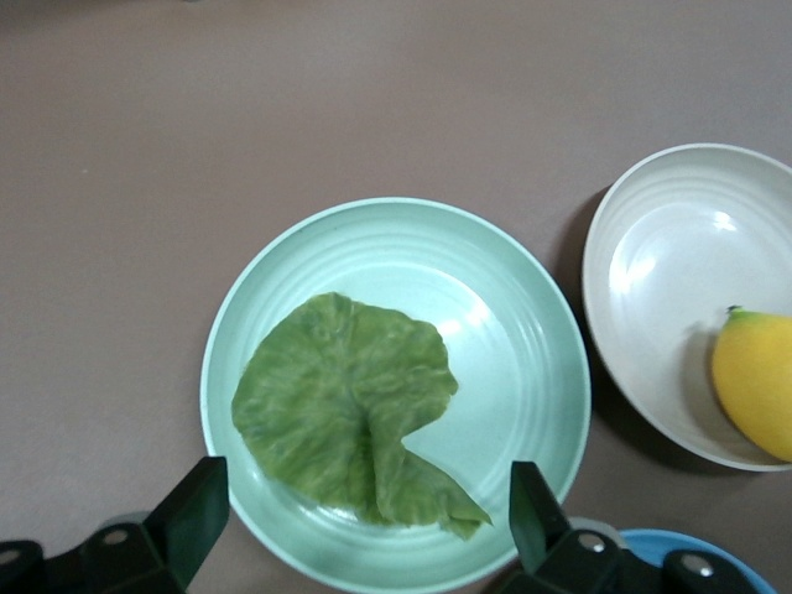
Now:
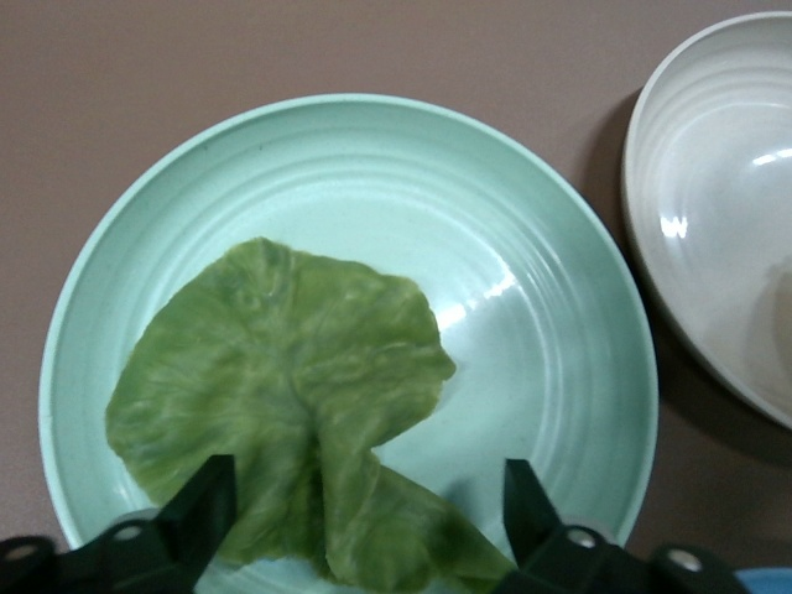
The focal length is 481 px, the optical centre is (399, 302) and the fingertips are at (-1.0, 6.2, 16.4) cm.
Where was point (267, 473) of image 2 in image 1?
[333, 450]
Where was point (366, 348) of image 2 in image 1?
[400, 369]
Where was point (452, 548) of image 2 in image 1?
[450, 501]
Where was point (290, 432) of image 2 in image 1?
[349, 424]
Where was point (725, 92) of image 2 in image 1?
[669, 194]
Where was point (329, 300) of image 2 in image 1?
[377, 337]
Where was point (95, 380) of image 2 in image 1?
[227, 383]
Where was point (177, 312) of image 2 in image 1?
[277, 340]
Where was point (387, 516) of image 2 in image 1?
[411, 481]
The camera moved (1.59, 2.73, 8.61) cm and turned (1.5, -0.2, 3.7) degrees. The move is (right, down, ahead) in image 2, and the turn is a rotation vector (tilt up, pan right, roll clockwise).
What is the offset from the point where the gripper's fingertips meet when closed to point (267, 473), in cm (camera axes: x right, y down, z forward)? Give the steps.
Match in image 1: (333, 450)
Lens distortion: small
With the camera's turn undone = (333, 450) rotated by (-1.5, 0.2, -3.7) degrees = (344, 468)
Disparity in x = 344 - 267 = 77 px
Pixels from centre = 344 - 399 = -55 px
Depth = (focal length × move right - pixels from centre × move ahead) / disparity = (481 × 1.59 - (-55) × 8.61) / 77 = (764.79 - (-473.55)) / 77 = 1238.34 / 77 = 16.1 cm
Right of the camera = (x - centre x) × depth / focal length = (267 - 399) × 16.1 / 481 = -4.4 cm
Down from the camera = (y - centre y) × depth / focal length = (473 - 302) × 16.1 / 481 = 5.7 cm
From the fingertips = (right, down, depth) - fingertips = (-4.4, 5.7, 16.1) - (-1.0, 6.2, 16.4) = (-3.4, -0.5, -0.3) cm
Between the fingers? maybe
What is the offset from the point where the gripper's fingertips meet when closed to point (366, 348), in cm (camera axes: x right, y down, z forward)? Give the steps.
Match in image 1: (400, 369)
Lens distortion: small
With the camera's turn undone = (400, 369) rotated by (-1.5, 0.2, -3.7) degrees = (406, 382)
Disparity in x = 406 - 366 = 40 px
Pixels from centre = 406 - 399 = 7 px
Depth = (focal length × move right - pixels from centre × move ahead) / disparity = (481 × 1.59 - 7 × 8.61) / 40 = (764.79 - 60.27) / 40 = 704.52 / 40 = 17.6 cm
Right of the camera = (x - centre x) × depth / focal length = (366 - 399) × 17.6 / 481 = -1.2 cm
Down from the camera = (y - centre y) × depth / focal length = (348 - 302) × 17.6 / 481 = 1.7 cm
From the fingertips = (right, down, depth) - fingertips = (-1.2, 1.7, 17.6) - (-1.0, 6.2, 16.4) = (-0.2, -4.5, 1.2) cm
Between the fingers? no
